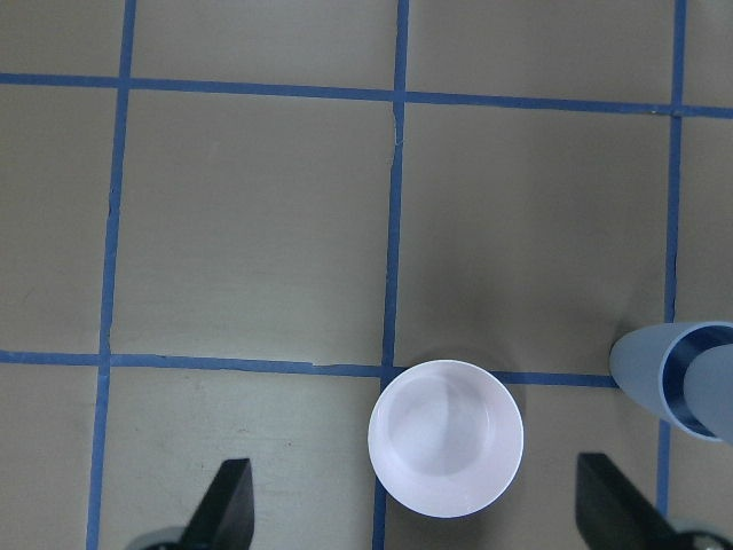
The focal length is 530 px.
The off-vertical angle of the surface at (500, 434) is 22 degrees.
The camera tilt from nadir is 2 degrees.
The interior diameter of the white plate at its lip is 4.3 inches.
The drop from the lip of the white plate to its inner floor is 1.6 inches.
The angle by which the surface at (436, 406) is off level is 2 degrees.
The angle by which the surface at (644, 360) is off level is 83 degrees.
